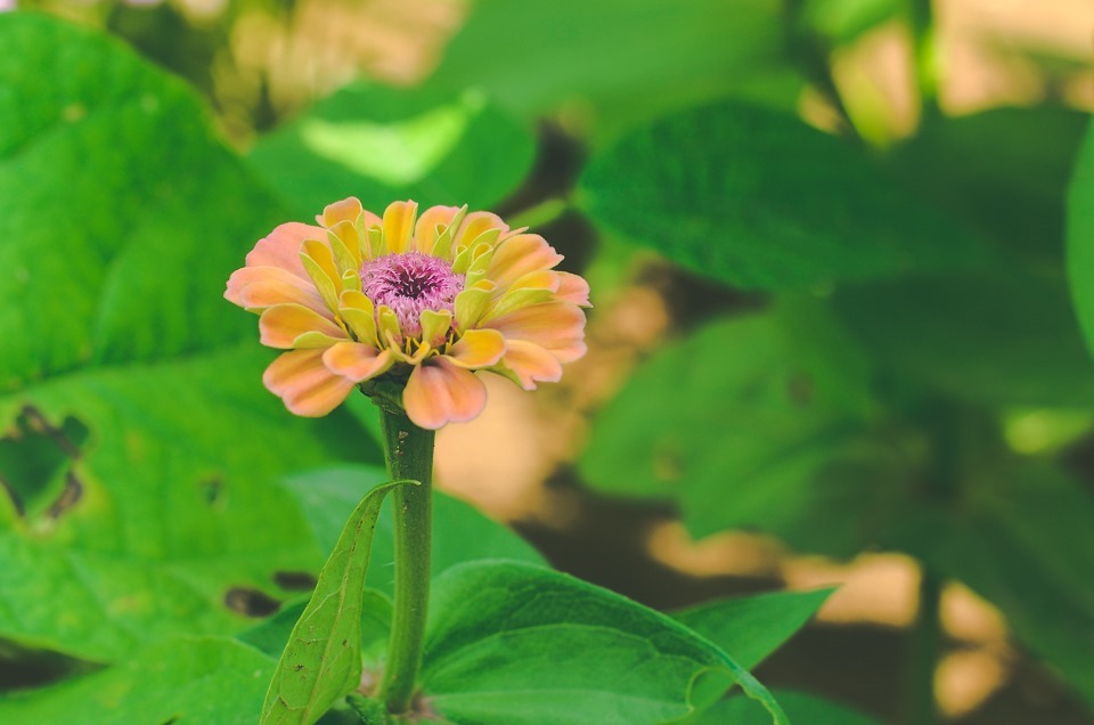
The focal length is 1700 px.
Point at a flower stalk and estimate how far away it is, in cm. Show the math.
Position in the image: (408, 553)
Edges: (406, 710), (408, 418)
Span in pixels = √((408 − 406)² + (710 − 418)²) = 292 px
Physical span ≈ 4.4 cm
Depth = focal length × physical span ÷ span in pixels = 1700 × 4.4 ÷ 292 = 25.6 cm
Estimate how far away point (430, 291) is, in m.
0.243
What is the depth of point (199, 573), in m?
0.361
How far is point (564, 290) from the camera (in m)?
0.244
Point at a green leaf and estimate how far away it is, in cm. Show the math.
Position in the image: (764, 201)
Edges: (589, 167), (986, 252)
Span in pixels = √((986 − 589)² + (252 − 167)²) = 406 px
Physical span ≈ 9.5 cm
Depth = focal length × physical span ÷ span in pixels = 1700 × 9.5 ÷ 406 = 39.8 cm
